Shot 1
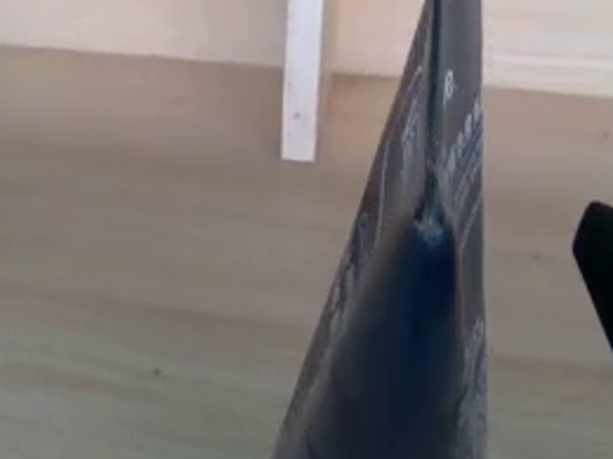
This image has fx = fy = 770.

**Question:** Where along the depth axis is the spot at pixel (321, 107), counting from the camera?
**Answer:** 46.9 cm.

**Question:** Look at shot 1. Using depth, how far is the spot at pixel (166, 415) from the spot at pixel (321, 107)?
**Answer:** 22.3 cm.

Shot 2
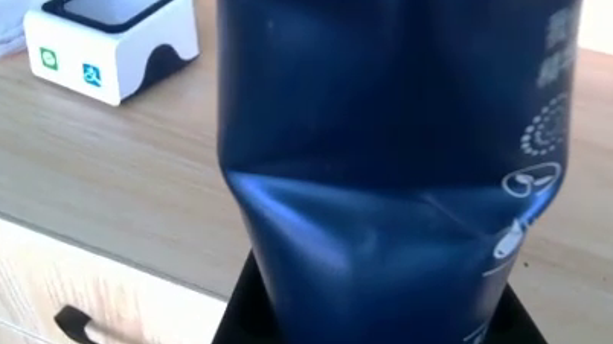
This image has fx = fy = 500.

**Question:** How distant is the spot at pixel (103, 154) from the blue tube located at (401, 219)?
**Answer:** 39.3 cm.

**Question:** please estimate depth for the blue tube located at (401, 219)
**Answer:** 5.4 cm.

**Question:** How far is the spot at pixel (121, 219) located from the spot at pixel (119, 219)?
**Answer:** 0.1 cm.

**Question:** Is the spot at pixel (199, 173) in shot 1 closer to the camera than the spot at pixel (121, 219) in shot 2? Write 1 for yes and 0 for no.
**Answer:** 0

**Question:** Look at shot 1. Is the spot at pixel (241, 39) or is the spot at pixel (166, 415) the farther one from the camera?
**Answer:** The spot at pixel (241, 39).

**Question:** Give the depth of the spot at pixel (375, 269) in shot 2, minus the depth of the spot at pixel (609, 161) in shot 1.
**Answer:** -39.1 cm.

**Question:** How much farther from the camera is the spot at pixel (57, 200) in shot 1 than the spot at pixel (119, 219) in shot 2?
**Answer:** 8.3 cm.

